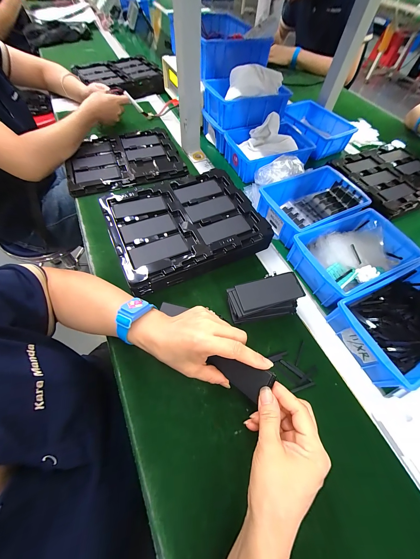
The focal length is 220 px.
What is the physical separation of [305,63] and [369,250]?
97.7cm

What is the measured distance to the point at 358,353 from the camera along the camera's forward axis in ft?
1.094

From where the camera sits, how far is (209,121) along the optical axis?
0.590 m

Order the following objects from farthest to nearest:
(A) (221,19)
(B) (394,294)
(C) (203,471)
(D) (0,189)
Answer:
(A) (221,19) → (D) (0,189) → (B) (394,294) → (C) (203,471)

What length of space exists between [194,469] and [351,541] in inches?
7.47

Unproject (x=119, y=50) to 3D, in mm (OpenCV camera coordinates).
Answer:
(-526, -1337, 1268)

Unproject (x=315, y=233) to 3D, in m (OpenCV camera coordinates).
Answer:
(0.199, -0.087, 0.410)

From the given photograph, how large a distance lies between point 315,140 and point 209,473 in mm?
748

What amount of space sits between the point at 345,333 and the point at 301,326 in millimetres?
64

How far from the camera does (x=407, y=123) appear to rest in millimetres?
746

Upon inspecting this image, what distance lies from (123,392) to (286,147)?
657mm

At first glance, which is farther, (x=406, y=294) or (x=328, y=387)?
(x=406, y=294)

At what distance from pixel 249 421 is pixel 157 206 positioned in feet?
1.269

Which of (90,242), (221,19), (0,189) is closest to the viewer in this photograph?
(90,242)

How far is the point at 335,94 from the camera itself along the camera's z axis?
634mm

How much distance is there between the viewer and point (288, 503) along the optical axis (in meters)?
0.176

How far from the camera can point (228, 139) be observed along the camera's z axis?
544 millimetres

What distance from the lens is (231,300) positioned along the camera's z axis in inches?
13.13

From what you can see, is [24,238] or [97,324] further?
[24,238]

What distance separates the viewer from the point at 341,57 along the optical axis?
1.870 ft

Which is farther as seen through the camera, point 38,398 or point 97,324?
point 97,324

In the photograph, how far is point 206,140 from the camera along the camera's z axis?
636 millimetres

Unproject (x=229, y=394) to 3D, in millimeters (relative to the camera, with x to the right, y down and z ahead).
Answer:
(28, 162, 307)
